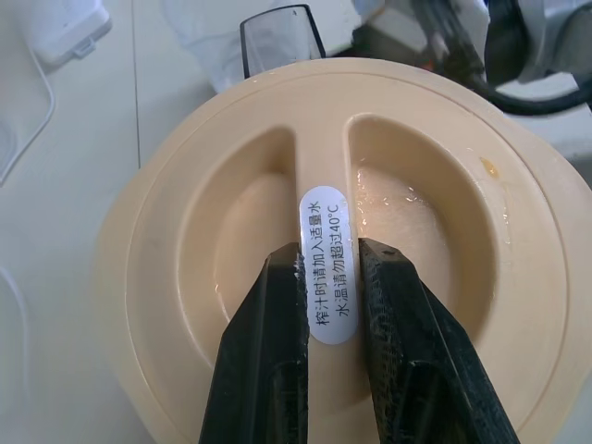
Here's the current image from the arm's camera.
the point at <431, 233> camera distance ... 109 millimeters
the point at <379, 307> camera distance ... 73 millimeters
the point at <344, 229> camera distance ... 95 millimeters
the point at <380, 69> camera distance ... 118 millimeters
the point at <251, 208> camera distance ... 120 millimeters
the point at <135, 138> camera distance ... 338 millimeters
